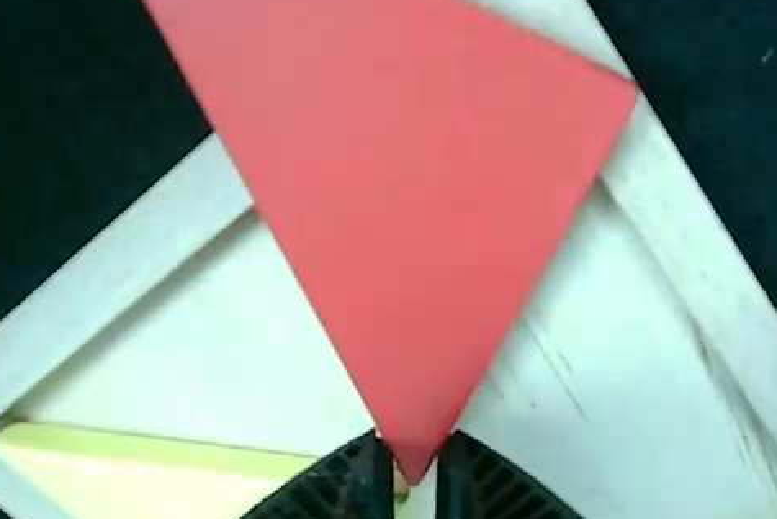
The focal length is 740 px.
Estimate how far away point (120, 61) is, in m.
0.10
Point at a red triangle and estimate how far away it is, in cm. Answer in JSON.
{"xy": [401, 189], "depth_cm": 10.4}
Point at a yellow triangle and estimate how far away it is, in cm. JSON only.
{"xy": [157, 503], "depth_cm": 13.2}
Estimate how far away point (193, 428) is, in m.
0.13
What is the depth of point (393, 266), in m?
0.11
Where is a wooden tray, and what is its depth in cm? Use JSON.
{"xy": [745, 387], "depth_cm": 11.9}
